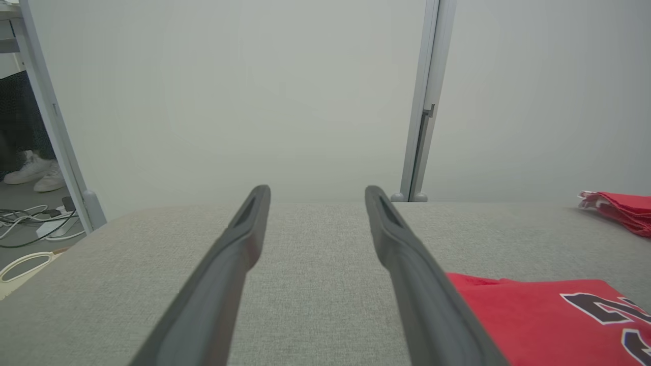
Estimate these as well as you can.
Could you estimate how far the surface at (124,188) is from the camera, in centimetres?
About 77.9 centimetres from the camera.
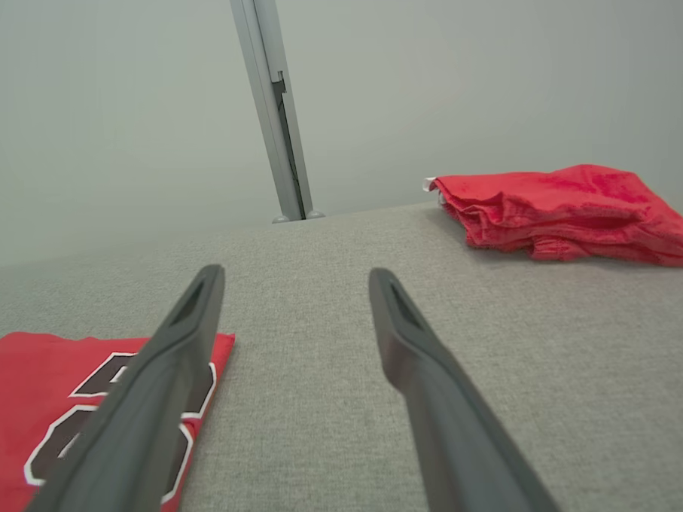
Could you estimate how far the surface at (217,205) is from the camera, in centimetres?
About 73.0 centimetres from the camera.
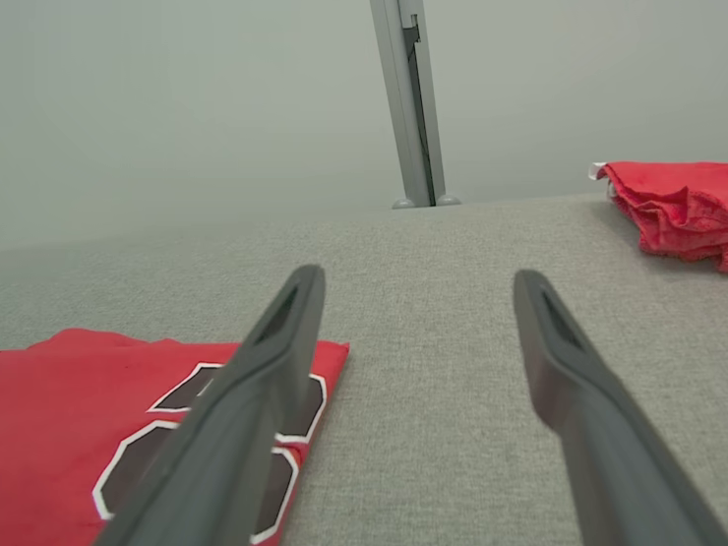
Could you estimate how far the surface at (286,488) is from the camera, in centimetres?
About 20.5 centimetres from the camera.
